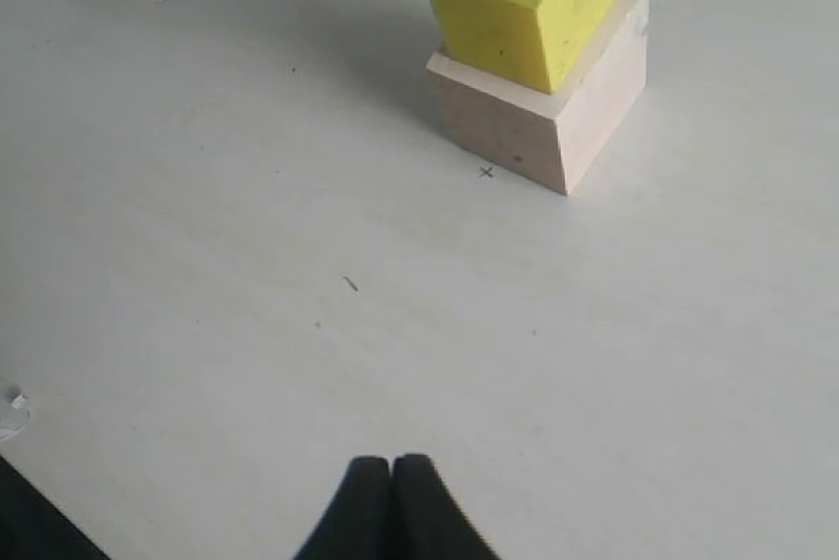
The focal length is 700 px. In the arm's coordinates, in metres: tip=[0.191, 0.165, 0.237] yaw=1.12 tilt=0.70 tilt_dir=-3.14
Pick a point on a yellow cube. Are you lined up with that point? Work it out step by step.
Yellow cube: pixel (524, 41)
Spot straight below the gripper: (550, 509)
Gap right in the image: about 0.008 m, ignoring height (the point only appears left of the landing spot because of the viewpoint)
Gap up in the image: about 0.199 m
Image right, in the arm's axes = (cos(yaw), sin(yaw)) = (cos(1.12), sin(1.12)) = (0.436, 0.900)
Image up, in the arm's axes = (-sin(yaw), cos(yaw)) = (-0.900, 0.436)
Move = gap right * image right + gap up * image up = 0.008 * (0.436, 0.900) + 0.199 * (-0.900, 0.436) = (-0.176, 0.094) m
New position = tip + move = (0.191, 0.165) + (-0.176, 0.094) = (0.015, 0.259) m
Length of the move = sqrt((-0.176)^2 + 0.094^2) = 0.200 m
Lined up (within 0.02 m)? 0.200 >= 0.02, so no
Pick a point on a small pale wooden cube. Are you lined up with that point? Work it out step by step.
Small pale wooden cube: pixel (547, 138)
Spot straight below the gripper: (550, 509)
Gap right in the image: about 0.012 m
Gap up in the image: about 0.181 m
Image right, in the arm's axes = (cos(yaw), sin(yaw)) = (cos(1.12), sin(1.12)) = (0.436, 0.900)
Image up, in the arm's axes = (-sin(yaw), cos(yaw)) = (-0.900, 0.436)
Move = gap right * image right + gap up * image up = 0.012 * (0.436, 0.900) + 0.181 * (-0.900, 0.436) = (-0.158, 0.090) m
New position = tip + move = (0.191, 0.165) + (-0.158, 0.090) = (0.033, 0.255) m
Length of the move = sqrt((-0.158)^2 + 0.090^2) = 0.182 m
Lined up (within 0.02 m)? 0.182 >= 0.02, so no
